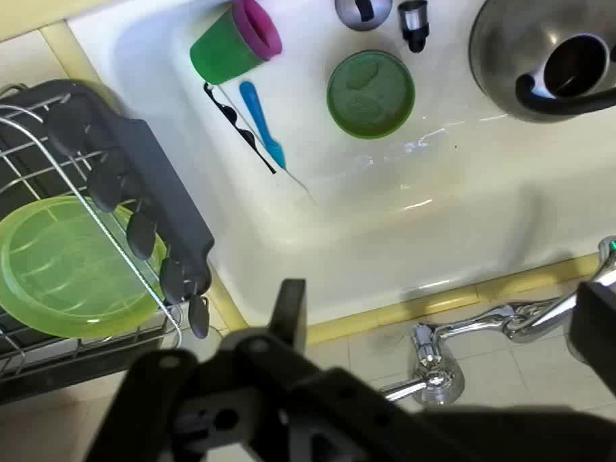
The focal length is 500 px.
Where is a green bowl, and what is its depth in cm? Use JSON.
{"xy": [371, 89], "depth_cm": 67.2}
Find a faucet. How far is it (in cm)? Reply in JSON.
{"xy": [522, 320], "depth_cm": 53.8}
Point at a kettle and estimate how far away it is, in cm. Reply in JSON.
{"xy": [555, 48], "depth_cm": 56.7}
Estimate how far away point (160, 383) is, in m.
0.099
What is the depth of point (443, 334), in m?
0.569
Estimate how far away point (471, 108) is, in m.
0.725
